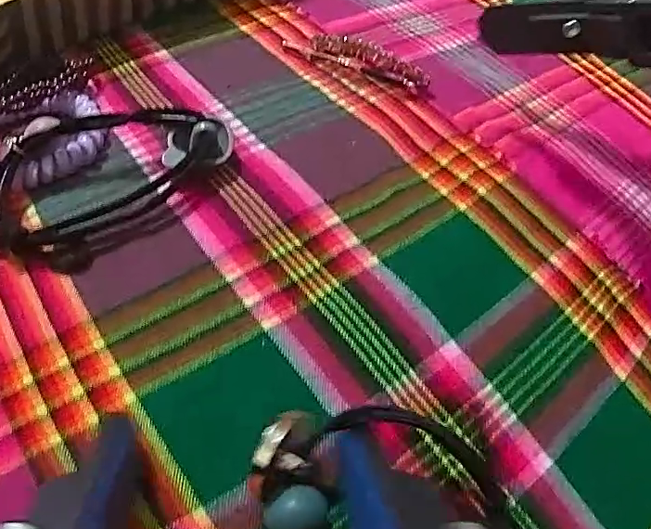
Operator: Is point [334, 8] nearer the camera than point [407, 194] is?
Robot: No
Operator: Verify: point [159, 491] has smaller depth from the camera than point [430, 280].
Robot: Yes
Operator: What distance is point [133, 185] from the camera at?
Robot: The estimated depth of point [133, 185] from the camera is 17.0cm.
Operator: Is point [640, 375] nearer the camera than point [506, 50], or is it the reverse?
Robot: Checking point [640, 375] against point [506, 50], the one with less depth is point [640, 375].
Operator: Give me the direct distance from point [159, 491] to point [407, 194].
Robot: As the crow flies, point [159, 491] to point [407, 194] is 11.6cm.
